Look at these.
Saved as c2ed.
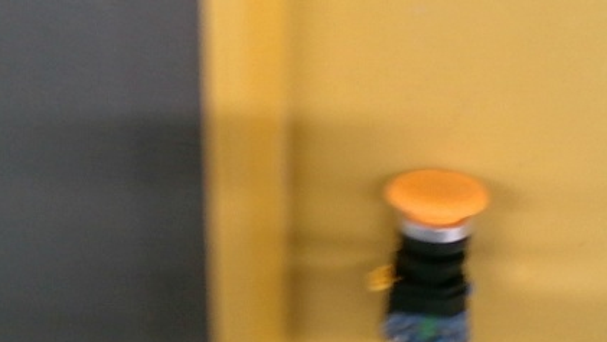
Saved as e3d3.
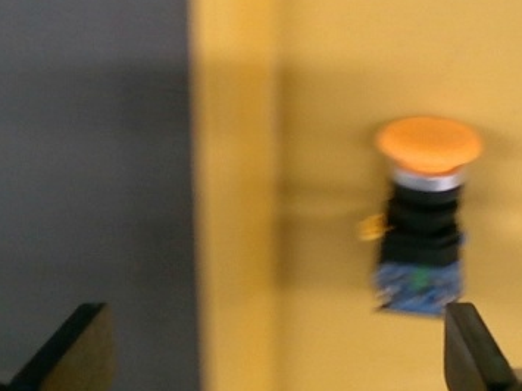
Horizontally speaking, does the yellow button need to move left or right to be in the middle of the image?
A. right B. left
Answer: B.
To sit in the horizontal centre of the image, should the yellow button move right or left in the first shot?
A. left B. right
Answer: A.
